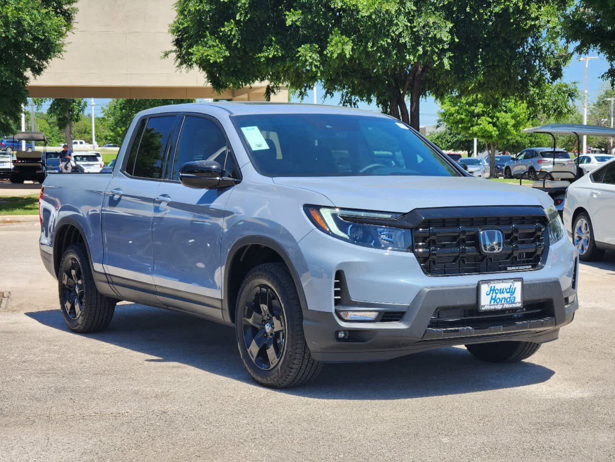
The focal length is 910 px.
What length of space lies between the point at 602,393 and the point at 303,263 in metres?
2.16

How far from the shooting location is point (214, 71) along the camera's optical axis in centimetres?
2917

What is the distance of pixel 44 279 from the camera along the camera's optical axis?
1184 centimetres

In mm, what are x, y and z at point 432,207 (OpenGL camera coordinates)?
(756, 141, -5551)

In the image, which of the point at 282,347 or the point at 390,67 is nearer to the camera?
the point at 282,347

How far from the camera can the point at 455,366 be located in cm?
681

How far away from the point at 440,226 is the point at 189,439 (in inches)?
76.9

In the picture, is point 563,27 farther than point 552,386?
Yes

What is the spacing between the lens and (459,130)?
71188mm

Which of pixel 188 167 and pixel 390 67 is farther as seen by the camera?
pixel 390 67

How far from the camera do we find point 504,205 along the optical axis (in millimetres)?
5812

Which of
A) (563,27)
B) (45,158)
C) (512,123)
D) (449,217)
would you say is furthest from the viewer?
(512,123)

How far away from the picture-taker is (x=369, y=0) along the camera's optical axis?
25.5m

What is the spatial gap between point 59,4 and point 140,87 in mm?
13957

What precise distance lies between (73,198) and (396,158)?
3101 millimetres

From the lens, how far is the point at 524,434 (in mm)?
4996

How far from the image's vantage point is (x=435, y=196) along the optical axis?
5.66 m

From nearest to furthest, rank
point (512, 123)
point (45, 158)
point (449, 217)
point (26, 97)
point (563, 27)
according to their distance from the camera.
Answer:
point (449, 217), point (563, 27), point (26, 97), point (45, 158), point (512, 123)

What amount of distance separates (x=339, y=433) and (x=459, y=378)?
163cm

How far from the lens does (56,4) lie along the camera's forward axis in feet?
90.8

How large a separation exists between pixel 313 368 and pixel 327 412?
0.45 metres

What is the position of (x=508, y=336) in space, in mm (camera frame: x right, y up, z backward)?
(1292, -679, -5887)

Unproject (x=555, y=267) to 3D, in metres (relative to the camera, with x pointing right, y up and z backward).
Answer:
(1.63, -0.24, -6.00)
